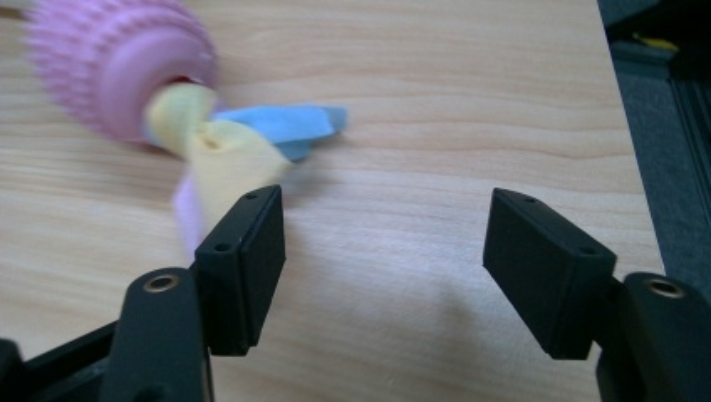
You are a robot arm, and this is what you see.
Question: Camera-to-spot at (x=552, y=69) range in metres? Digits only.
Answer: 0.168

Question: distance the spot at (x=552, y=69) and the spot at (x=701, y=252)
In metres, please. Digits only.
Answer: 0.927

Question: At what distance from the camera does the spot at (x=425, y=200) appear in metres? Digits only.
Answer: 0.136

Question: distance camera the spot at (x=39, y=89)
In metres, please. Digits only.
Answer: 0.167

